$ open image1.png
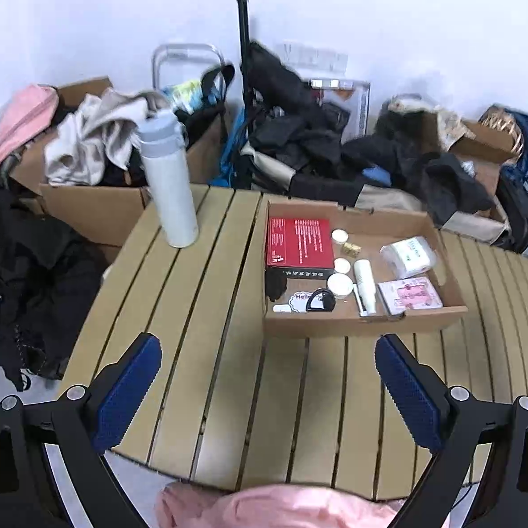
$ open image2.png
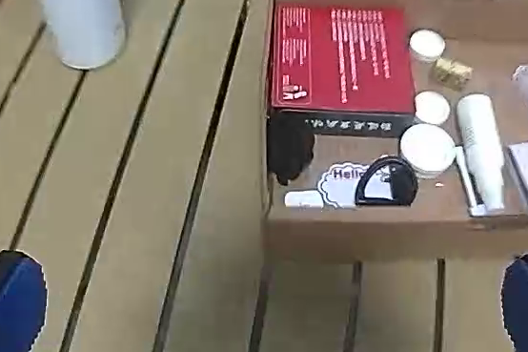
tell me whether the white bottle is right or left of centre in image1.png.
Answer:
Right
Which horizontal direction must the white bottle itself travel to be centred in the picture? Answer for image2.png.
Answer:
Left
